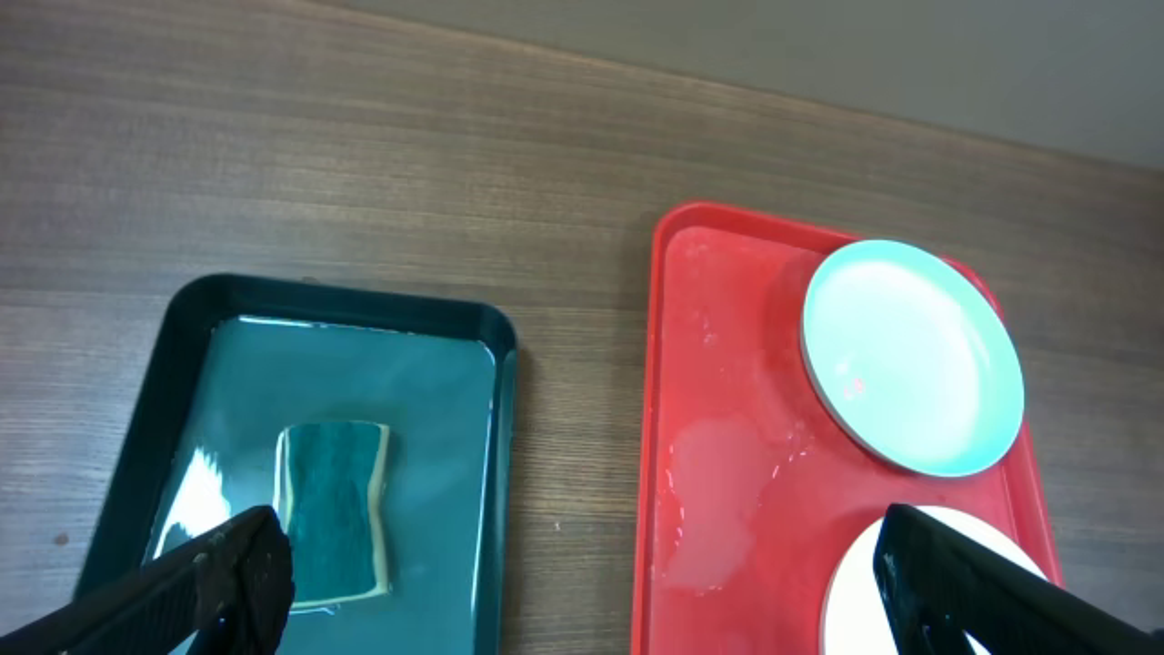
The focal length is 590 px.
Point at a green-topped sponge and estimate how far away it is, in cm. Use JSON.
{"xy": [330, 453], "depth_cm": 30.7}
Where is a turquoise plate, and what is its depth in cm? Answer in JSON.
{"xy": [912, 357], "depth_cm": 44.9}
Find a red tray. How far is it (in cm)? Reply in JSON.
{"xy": [766, 490], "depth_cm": 38.3}
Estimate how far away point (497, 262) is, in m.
0.41
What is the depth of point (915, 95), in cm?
53.5
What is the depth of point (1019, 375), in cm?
44.2
